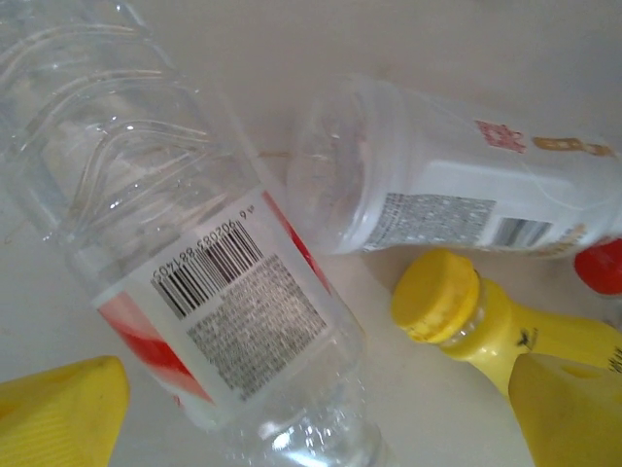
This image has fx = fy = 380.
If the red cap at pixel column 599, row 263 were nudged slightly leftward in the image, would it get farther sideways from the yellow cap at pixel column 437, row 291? no
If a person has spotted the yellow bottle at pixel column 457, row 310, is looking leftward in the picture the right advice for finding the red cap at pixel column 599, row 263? no
